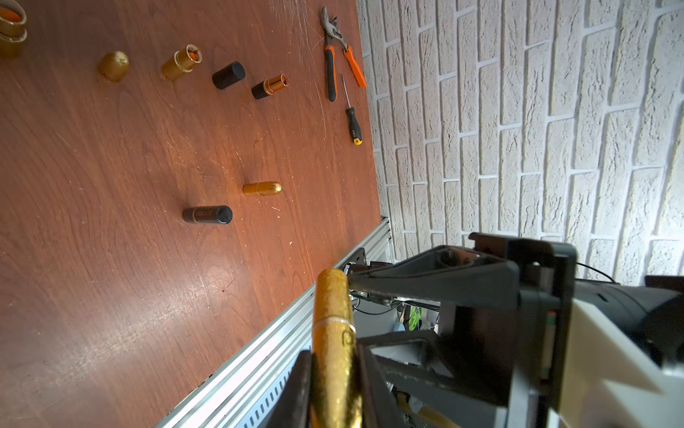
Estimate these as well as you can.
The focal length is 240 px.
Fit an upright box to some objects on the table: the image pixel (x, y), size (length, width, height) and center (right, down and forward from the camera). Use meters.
gold cap: [114, 66]; [0.018, 0.015, 0.036]; [-0.223, -0.134, 0.233] m
black cap: [234, 72]; [0.021, 0.019, 0.044]; [-0.155, -0.174, 0.326] m
gold cap: [270, 188]; [0.015, 0.015, 0.066]; [-0.122, -0.035, 0.357] m

